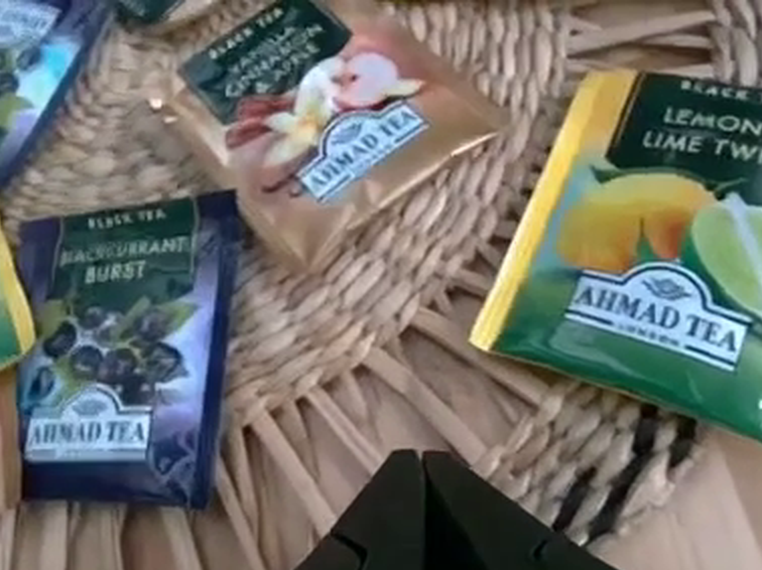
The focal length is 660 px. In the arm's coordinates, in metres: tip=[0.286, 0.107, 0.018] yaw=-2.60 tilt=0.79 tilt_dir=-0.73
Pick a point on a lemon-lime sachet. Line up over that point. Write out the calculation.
Lemon-lime sachet: pixel (700, 254)
Spot straight below the gripper: (445, 497)
Offset right in the image ≈ 0.052 m
Offset up in the image ≈ 0.045 m
Image right, in the arm's axes = (cos(yaw), sin(yaw)) = (cos(-2.60), sin(-2.60)) = (-0.857, -0.516)
Image up, in the arm's axes = (-sin(yaw), cos(yaw)) = (0.516, -0.857)
Move = offset right × image right + offset up × image up = 0.052 × (-0.857, -0.516) + 0.045 × (0.516, -0.857) = (-0.021, -0.065) m
Goal = tip + move = (0.286, 0.107) + (-0.021, -0.065) = (0.265, 0.042) m
Length of the move = √((-0.021)² + (-0.065)²) = 0.068 m
Lined up already (within 0.02 m)? 0.068 ≥ 0.02, so no
